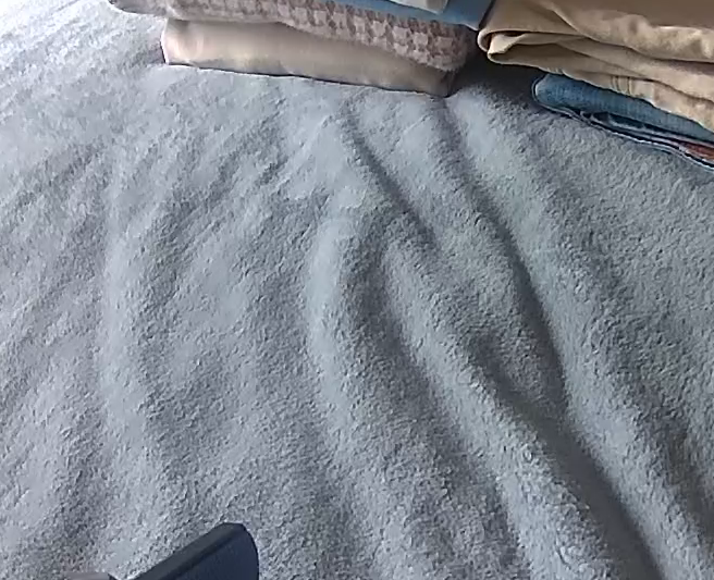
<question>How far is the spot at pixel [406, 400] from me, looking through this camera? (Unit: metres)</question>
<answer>I'd estimate 0.301 metres.</answer>
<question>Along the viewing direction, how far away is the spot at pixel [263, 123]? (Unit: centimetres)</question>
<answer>47.7 centimetres, roughly.</answer>
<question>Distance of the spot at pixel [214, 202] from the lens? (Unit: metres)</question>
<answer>Depth: 0.424 metres.</answer>
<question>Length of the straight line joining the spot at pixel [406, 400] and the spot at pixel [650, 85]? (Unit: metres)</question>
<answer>Just about 0.201 metres.</answer>
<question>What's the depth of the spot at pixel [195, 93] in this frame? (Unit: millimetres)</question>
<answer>Somewhere near 528 millimetres.</answer>
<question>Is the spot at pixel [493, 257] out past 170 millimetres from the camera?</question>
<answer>yep</answer>
